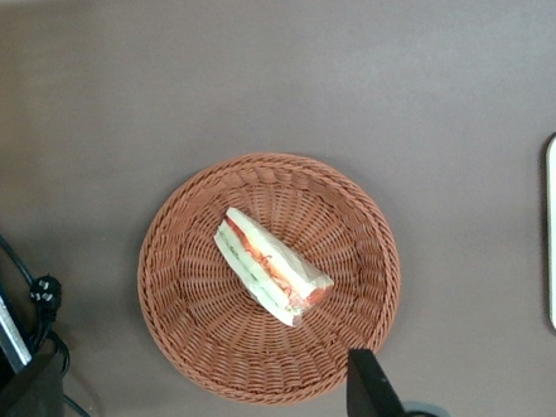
Find the distance between point (58, 393) and the camera. (in inches) Number only. -> 5.7
How far from the camera would you say point (135, 34) is in inches? Number only. -> 22.1
How far does the camera sit from point (463, 69) in inches? Number only. -> 22.6
Point (522, 383) is how far from the camera in inches? Number only. -> 25.3
How far does the camera sit from point (381, 61) in inches? Number only. -> 22.5
Give the depth of point (93, 295) relative to the camera. (in inches) Number only. -> 24.1
Can you measure point (135, 34) to point (522, 383) in inches? Number only. -> 25.7
Point (492, 130) is less than 10in from camera, true? Write 1 for yes and 0 for no. -> 0
